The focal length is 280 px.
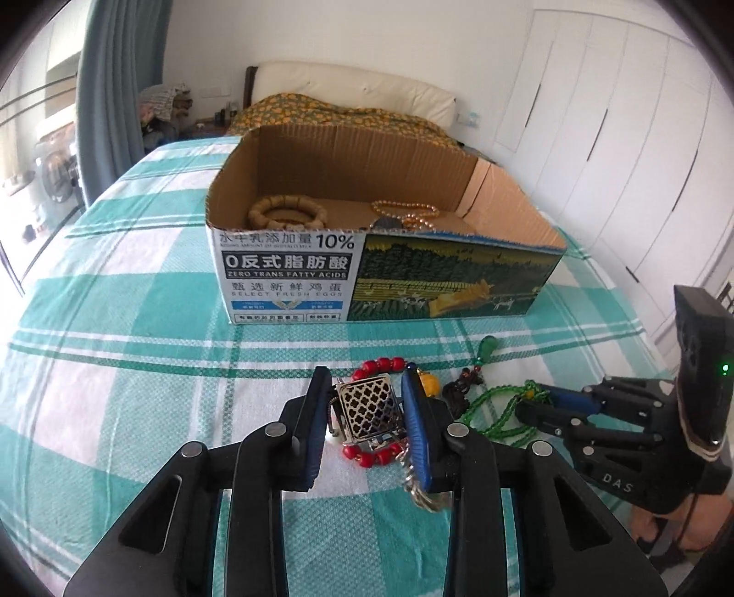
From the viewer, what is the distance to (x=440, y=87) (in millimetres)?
1910

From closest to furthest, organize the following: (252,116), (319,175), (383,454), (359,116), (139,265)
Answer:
(383,454) < (139,265) < (319,175) < (252,116) < (359,116)

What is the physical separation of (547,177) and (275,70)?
233.1 cm

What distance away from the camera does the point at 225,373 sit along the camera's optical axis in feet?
0.535

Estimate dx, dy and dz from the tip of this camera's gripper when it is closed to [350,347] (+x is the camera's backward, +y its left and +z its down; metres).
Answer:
(-0.066, 0.010, -0.004)

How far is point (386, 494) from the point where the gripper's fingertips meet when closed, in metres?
0.071

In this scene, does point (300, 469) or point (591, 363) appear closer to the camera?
point (300, 469)

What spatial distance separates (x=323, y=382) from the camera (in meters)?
0.102

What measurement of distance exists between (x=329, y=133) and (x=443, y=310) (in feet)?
0.745

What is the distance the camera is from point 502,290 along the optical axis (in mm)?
219

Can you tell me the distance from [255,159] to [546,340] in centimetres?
36.2

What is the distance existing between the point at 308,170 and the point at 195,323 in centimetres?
21.7

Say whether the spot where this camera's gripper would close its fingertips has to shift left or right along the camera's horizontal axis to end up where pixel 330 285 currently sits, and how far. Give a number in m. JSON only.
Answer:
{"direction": "left", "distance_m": 0.021}

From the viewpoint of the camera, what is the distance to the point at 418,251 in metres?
0.170

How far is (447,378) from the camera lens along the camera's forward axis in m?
0.194

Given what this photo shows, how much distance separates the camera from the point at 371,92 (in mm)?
1758

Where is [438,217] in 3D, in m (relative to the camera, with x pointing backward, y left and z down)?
(-0.356, -0.098, -0.115)

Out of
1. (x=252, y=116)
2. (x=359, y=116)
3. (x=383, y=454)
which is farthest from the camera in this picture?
(x=359, y=116)

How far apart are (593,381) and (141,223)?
0.533m

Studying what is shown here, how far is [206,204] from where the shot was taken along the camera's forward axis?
0.146 metres

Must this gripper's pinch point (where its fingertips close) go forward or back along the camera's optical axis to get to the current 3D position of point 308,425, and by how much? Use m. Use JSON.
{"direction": "back", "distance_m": 0.051}

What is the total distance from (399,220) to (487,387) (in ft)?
0.691

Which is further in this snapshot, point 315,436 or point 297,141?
point 297,141

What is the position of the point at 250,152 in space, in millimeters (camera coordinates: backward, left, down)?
(-250, 119, -160)

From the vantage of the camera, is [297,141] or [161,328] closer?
[161,328]

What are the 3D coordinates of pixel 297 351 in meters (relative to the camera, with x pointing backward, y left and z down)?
(-0.187, 0.045, 0.032)

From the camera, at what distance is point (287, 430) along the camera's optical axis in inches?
2.97
